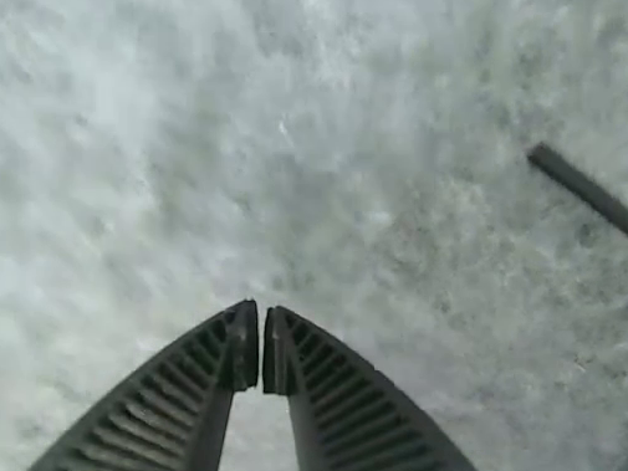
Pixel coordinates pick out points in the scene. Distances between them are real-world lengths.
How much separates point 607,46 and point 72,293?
14.1 cm

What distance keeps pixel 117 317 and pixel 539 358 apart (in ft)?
0.350

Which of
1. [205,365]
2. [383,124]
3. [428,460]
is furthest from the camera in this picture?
[383,124]

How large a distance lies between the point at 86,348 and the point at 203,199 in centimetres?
4.9

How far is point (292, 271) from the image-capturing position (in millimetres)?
139

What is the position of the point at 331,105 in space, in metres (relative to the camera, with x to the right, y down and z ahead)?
(0.004, -0.031, 0.132)

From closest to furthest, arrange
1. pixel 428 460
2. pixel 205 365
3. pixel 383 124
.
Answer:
1. pixel 428 460
2. pixel 205 365
3. pixel 383 124

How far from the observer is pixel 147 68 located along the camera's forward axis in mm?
131

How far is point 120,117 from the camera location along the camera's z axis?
0.133 m

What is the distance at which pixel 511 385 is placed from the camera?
0.144 meters

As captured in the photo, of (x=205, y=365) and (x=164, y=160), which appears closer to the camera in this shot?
(x=205, y=365)

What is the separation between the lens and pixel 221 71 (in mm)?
131

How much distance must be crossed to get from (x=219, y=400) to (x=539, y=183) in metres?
0.089

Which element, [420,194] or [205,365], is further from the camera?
[420,194]

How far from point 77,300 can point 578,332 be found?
12.6cm

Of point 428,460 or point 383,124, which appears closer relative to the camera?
point 428,460

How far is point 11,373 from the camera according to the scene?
144 mm

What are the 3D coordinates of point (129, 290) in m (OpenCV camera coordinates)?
(-0.046, 0.014, 0.140)

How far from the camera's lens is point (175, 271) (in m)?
0.139

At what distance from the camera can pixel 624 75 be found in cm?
13.1

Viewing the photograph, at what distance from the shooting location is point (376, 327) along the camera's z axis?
14.1cm

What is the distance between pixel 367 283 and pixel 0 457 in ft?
0.351

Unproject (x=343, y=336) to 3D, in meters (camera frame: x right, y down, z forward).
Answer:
(0.008, 0.025, 0.142)
